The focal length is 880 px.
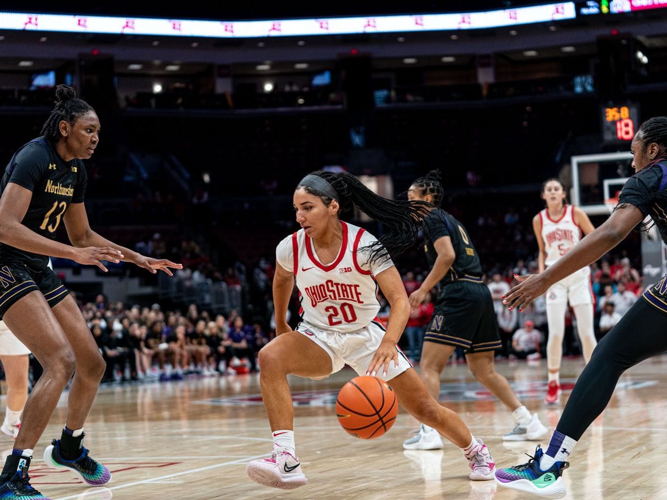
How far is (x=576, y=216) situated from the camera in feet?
32.1

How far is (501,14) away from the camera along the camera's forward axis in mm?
33542

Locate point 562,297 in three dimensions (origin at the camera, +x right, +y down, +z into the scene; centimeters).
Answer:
(260, 54, 1000)

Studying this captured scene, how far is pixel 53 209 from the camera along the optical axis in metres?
5.29

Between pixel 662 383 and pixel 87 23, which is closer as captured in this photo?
pixel 662 383

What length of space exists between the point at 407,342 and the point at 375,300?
57.6 ft

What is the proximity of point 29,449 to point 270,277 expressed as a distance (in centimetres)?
2211

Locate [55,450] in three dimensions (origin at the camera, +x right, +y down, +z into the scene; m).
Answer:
(-1.71, 1.23, 5.41)

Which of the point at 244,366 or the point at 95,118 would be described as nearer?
the point at 95,118

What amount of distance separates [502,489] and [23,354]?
508cm

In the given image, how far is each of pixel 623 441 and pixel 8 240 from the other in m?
4.50

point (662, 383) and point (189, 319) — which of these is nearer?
point (662, 383)

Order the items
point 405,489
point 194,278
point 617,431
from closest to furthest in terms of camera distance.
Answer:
point 405,489 → point 617,431 → point 194,278

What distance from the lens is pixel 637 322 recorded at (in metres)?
4.15

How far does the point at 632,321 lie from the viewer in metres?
4.17

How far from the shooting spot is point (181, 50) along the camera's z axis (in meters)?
35.3

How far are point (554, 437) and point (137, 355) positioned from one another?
574 inches

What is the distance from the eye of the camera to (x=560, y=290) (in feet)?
32.8

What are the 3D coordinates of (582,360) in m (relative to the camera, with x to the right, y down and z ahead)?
(5.14, 2.28, 18.14)

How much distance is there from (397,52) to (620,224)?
33321 mm

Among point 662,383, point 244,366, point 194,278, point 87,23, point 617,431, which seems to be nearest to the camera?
point 617,431

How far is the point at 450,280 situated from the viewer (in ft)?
23.7

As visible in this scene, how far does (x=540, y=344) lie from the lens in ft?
64.8
